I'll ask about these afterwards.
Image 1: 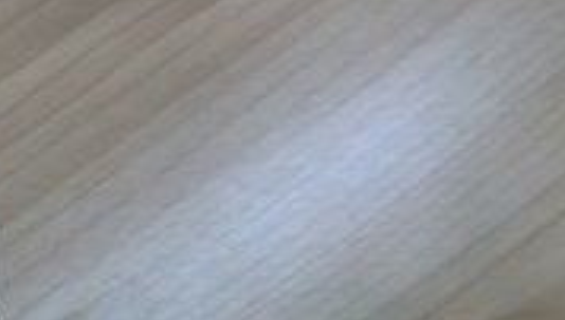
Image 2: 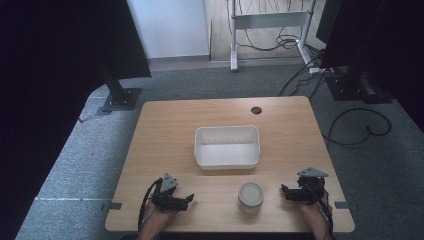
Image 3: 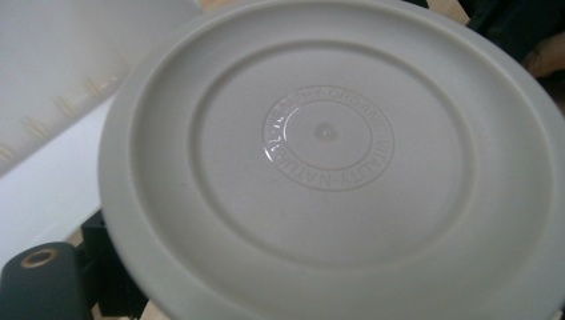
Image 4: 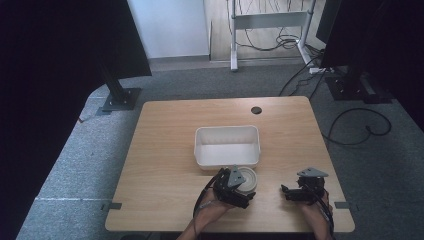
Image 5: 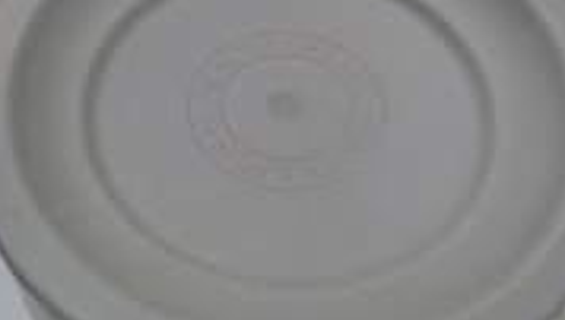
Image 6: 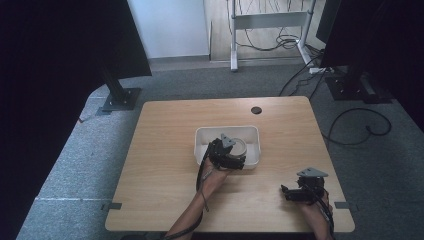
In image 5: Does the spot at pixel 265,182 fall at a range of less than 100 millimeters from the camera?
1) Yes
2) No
1)
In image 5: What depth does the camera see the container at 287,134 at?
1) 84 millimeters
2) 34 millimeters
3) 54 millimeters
1)
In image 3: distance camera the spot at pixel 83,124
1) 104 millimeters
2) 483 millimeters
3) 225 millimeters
3)
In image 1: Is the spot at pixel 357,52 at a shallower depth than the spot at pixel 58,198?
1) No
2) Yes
1)
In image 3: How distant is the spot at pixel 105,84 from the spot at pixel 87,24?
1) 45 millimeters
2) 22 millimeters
1)
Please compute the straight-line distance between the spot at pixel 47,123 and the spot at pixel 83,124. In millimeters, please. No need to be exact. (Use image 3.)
22 millimeters
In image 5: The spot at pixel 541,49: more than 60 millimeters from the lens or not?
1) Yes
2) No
1)
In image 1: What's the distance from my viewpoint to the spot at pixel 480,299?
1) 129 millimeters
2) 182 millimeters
1)
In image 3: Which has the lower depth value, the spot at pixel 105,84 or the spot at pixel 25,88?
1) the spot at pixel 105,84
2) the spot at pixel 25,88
2)
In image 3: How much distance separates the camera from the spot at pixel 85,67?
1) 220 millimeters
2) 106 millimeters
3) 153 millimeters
1)
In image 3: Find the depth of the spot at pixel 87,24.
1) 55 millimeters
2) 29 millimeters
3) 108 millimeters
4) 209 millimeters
4)
